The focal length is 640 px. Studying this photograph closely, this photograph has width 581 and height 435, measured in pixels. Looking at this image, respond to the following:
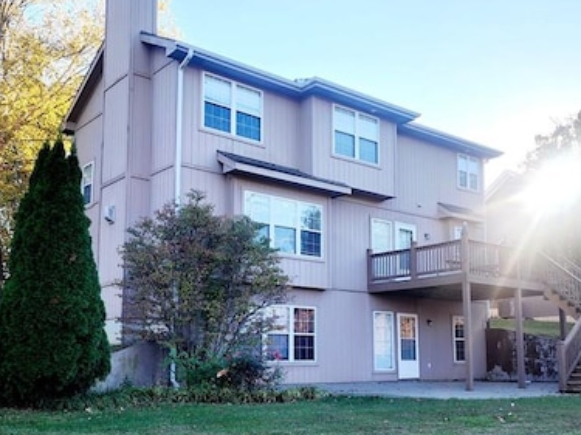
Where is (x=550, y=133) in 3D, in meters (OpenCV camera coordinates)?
(10.88, -3.46, 26.89)

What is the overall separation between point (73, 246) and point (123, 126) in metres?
6.06

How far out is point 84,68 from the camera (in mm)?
21838

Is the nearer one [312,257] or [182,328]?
[182,328]

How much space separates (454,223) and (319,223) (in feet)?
18.9

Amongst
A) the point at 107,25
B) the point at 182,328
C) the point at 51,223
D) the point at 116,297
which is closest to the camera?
the point at 51,223

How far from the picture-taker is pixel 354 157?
17.2 metres

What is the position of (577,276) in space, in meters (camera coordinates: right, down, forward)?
(7.55, 1.56, 16.64)

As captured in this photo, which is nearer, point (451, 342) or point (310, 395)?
point (310, 395)

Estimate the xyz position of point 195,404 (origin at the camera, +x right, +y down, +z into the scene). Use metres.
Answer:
(-1.50, 2.97, 9.93)

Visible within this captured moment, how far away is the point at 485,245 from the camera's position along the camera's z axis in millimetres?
15726

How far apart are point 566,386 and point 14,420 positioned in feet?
36.9

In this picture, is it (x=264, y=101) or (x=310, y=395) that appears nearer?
(x=310, y=395)

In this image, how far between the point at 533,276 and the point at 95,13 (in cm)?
1639

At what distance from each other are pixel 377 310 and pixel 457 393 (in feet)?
15.3

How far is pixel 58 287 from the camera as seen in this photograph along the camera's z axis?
31.2 feet

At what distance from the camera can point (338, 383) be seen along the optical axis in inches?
615

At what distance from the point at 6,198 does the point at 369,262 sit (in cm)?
1127

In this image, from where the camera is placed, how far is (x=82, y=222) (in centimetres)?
1017

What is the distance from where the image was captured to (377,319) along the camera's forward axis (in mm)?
17258

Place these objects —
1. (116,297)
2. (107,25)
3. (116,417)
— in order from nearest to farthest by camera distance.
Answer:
(116,417) → (116,297) → (107,25)

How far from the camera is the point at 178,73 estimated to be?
14.5 meters

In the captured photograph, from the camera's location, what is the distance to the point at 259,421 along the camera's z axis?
7972mm
